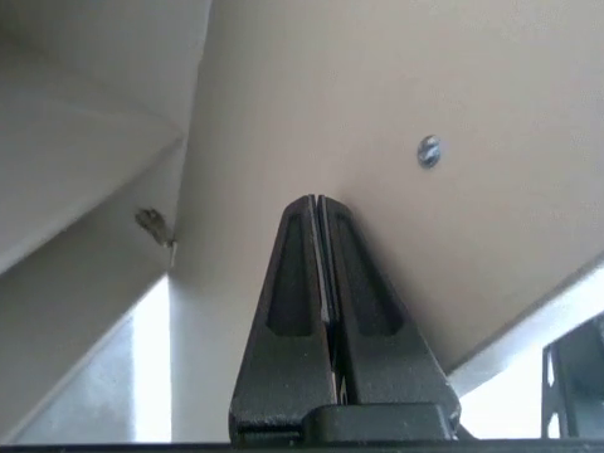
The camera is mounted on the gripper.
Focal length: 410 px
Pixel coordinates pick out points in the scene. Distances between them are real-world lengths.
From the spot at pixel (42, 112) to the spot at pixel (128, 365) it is forty-one centimetres.
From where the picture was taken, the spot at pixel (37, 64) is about forty-five centimetres away.
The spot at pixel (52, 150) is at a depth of thirty-eight centimetres.
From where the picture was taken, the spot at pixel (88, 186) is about thirty-seven centimetres away.
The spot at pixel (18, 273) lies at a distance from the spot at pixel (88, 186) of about twenty-eight centimetres.
